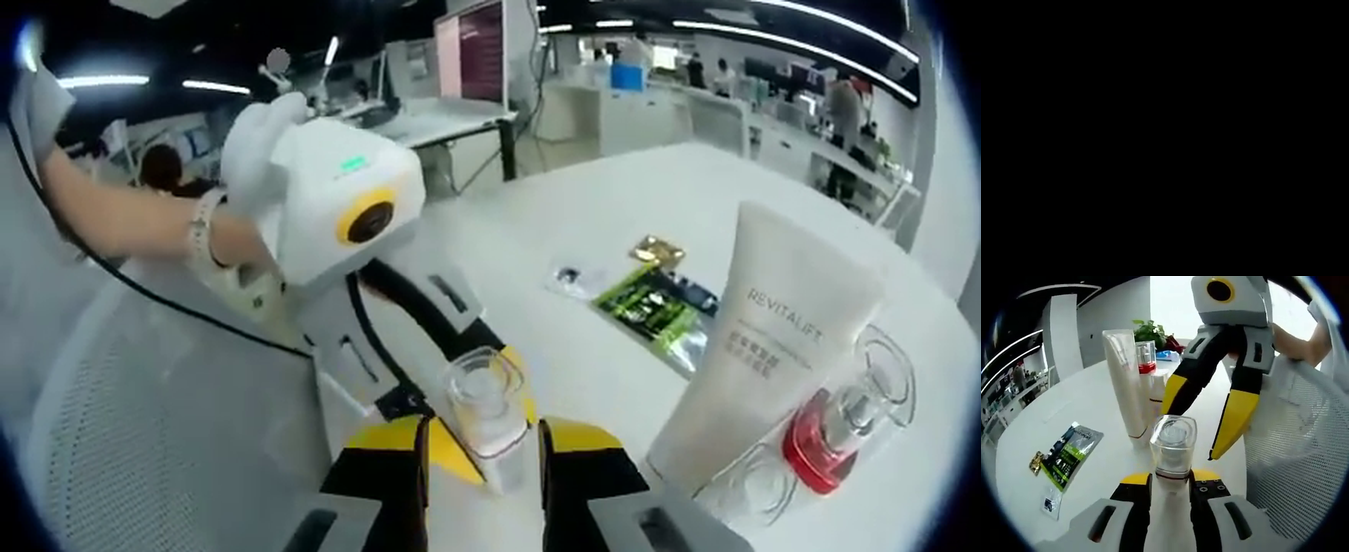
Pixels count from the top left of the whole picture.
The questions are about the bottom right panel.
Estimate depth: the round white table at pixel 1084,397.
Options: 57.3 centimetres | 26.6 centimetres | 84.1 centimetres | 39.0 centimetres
39.0 centimetres
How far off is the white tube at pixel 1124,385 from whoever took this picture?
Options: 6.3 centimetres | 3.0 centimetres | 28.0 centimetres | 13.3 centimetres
13.3 centimetres
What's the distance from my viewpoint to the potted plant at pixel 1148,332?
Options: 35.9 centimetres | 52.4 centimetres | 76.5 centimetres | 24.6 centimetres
76.5 centimetres
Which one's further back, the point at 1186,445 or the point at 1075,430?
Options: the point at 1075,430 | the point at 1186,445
the point at 1075,430
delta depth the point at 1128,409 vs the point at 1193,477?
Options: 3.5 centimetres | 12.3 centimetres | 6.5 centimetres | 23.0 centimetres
6.5 centimetres
